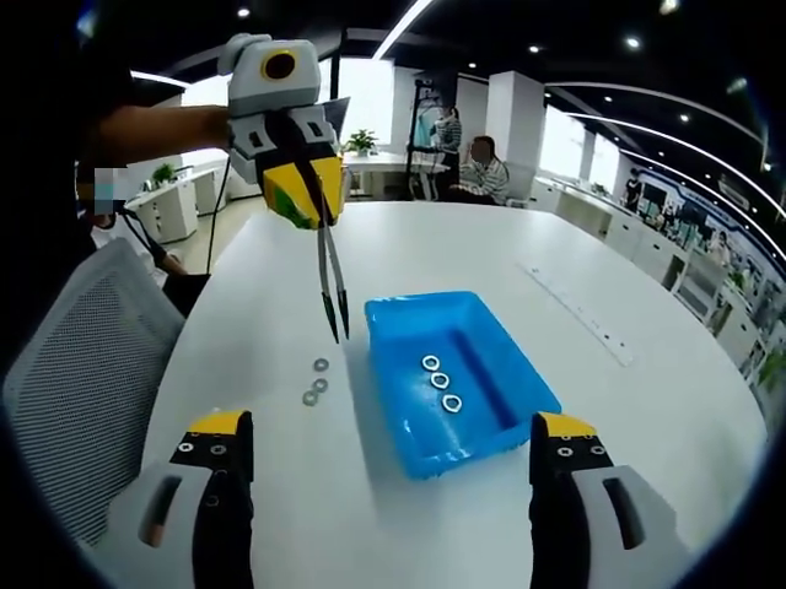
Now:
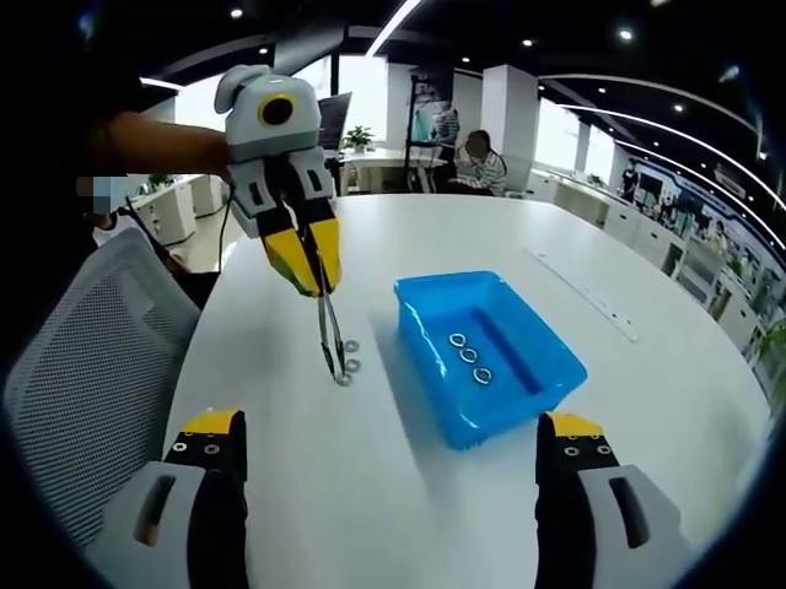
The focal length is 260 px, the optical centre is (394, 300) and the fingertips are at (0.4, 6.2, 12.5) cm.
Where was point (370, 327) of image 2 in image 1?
[341, 345]
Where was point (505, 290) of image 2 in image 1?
[484, 312]
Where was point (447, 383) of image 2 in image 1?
[410, 411]
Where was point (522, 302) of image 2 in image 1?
[500, 326]
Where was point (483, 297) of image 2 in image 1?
[462, 318]
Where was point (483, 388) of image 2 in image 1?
[451, 417]
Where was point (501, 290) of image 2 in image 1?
[480, 312]
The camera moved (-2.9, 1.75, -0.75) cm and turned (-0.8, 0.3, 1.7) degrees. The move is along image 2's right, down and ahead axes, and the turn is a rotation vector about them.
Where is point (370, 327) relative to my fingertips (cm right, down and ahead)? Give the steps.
Match in image 1: (341, 345)
Lens distortion: small
Corrected for the turn = (341, 345) rotated by (0.8, -0.3, -1.7) degrees = (341, 343)
Disparity in x = 341 - 370 = -29 px
Pixels from centre = 341 - 394 = -53 px
Depth = (focal length * move right - pixels from centre * move ahead) / disparity = (260 * (-2.9) - (-53) * (-0.75)) / (-29) = (-754 - 39.75) / (-29) = -793.75 / (-29) = 27.4 cm
Right of the camera = (x - centre x) * depth / focal length = (370 - 394) * 27.4 / 260 = -2.5 cm
Down from the camera = (y - centre y) * depth / focal length = (327 - 300) * 27.4 / 260 = 2.8 cm
Offset = (right, down, depth) - fingertips = (-2.5, 2.8, 27.4) - (0.4, 6.2, 12.5) = (-2.9, -3.4, 14.9) cm
Between the fingers? no
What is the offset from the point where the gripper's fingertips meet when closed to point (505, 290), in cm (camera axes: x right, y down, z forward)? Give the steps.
Match in image 1: (484, 312)
Lens distortion: too large to triangulate
Estimated depth: about 26.5 cm
Right of the camera: about 12.0 cm
Down from the camera: about -1.1 cm
Offset = (right, down, depth) - fingertips = (12.0, -1.1, 26.5) - (0.4, 6.2, 12.5) = (11.6, -7.3, 14.0) cm
Between the fingers? no
